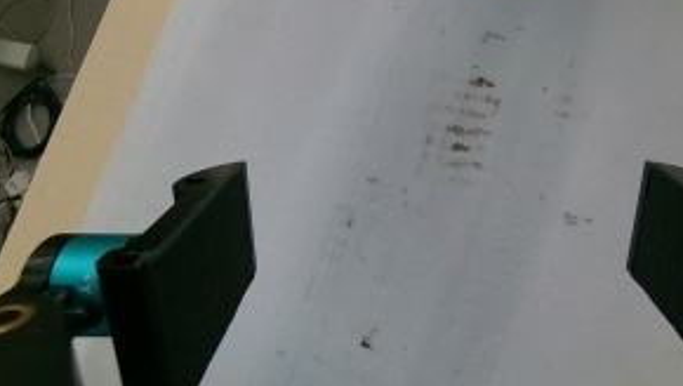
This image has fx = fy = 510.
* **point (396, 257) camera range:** 32.1 cm
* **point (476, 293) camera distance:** 30.0 cm
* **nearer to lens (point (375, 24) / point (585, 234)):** point (585, 234)
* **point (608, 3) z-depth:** 30.4 cm
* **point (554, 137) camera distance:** 30.0 cm
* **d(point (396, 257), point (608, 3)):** 21.0 cm
